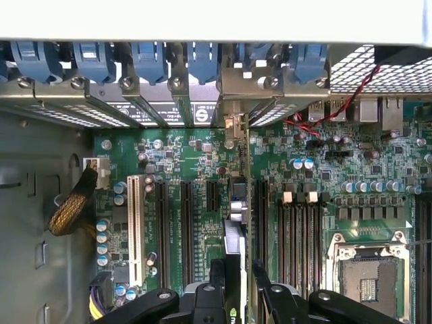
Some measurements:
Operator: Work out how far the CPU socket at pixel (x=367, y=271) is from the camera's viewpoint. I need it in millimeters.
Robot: 229 mm
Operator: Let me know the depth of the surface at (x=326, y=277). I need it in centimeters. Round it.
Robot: 23 cm
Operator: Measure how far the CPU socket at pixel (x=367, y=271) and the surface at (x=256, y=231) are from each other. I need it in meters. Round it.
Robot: 0.10 m
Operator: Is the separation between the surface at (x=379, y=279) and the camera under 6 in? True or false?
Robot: false
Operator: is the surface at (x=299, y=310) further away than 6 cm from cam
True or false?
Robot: true
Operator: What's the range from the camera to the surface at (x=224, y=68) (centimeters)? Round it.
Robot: 11 cm
